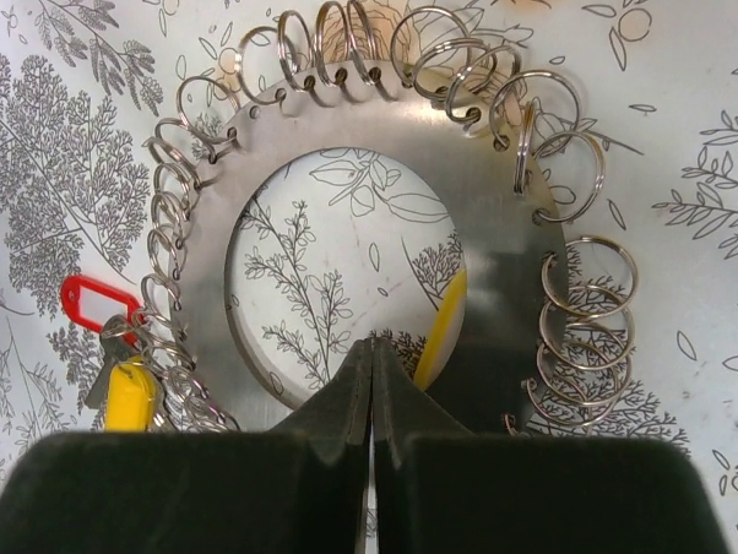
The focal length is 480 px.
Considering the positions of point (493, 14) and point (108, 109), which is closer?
point (493, 14)

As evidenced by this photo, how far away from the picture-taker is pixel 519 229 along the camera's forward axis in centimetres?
13.0

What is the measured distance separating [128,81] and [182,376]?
119 mm

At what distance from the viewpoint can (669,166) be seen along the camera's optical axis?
11.7cm

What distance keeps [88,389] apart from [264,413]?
0.100 m

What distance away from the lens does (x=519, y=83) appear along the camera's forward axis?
0.131m

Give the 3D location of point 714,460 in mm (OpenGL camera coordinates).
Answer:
(86, -46, -116)

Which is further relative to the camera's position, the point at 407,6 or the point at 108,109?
the point at 108,109

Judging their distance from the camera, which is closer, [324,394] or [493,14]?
[324,394]

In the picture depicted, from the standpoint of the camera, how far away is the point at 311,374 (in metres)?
0.165

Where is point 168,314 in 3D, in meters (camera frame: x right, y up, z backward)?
(-0.080, -0.015, -0.192)

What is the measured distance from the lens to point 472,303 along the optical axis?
0.136 metres

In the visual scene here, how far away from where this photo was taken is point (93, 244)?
209 mm

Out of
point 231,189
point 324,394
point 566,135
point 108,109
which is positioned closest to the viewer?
point 324,394

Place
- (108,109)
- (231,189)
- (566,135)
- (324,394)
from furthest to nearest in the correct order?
(108,109)
(231,189)
(566,135)
(324,394)

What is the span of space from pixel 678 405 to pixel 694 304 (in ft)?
0.085

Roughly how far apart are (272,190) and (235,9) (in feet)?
0.213

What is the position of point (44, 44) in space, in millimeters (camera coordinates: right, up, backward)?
(-142, 102, -214)

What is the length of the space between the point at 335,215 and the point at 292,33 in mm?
62

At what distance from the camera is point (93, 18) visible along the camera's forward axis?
200 mm

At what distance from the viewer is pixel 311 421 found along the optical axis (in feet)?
0.273

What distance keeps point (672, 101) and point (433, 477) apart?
12.3 centimetres

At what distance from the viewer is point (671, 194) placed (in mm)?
117
